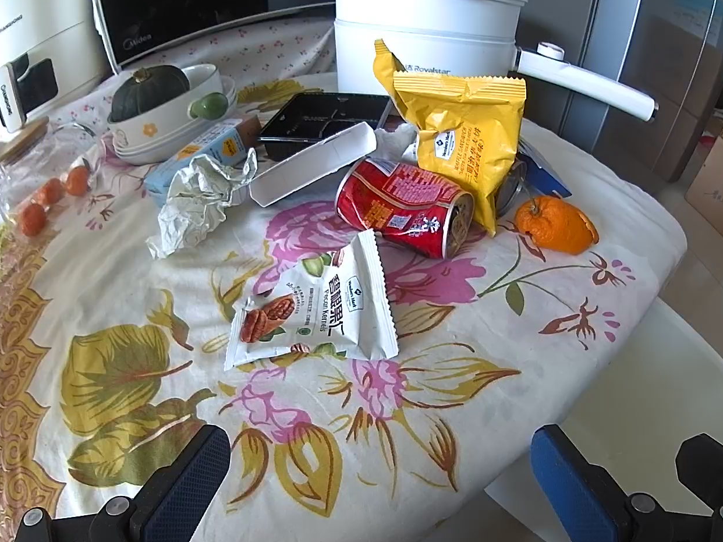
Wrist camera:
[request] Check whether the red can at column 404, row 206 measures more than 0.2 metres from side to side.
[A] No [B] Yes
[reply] A
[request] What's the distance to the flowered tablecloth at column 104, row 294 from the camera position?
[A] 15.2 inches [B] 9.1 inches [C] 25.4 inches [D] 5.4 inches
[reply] B
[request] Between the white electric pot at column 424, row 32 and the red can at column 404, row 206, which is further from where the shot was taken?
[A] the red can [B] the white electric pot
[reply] B
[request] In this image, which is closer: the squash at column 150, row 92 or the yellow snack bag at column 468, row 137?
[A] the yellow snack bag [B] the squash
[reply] A
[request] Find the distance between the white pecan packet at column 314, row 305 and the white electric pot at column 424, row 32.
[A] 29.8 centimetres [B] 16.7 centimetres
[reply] A
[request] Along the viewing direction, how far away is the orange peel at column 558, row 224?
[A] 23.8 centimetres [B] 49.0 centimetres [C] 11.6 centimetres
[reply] A
